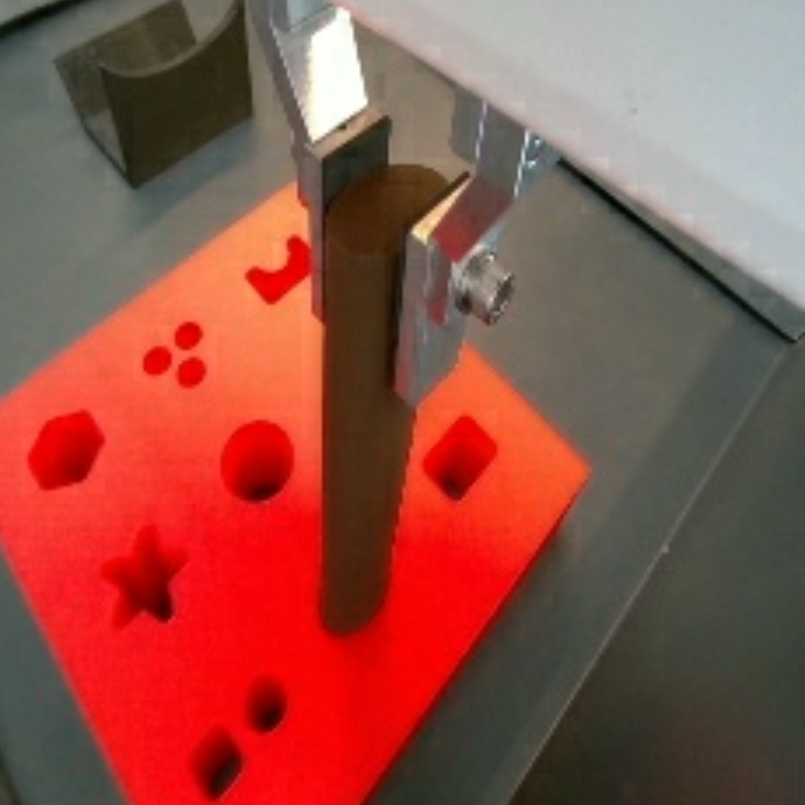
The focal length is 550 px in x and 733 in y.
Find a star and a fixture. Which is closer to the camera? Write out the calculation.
Star: at (148, 575), depth: about 26.3 cm
Fixture: at (162, 96), depth: about 41.0 cm
Compare the depths: 26.3 < 41.0
Closer to the camera: star
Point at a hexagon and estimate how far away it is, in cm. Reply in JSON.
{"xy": [64, 446], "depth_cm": 28.8}
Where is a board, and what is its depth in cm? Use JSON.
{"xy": [50, 551], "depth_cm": 24.9}
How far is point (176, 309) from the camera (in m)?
0.312
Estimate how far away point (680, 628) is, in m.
0.246
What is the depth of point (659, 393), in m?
0.359
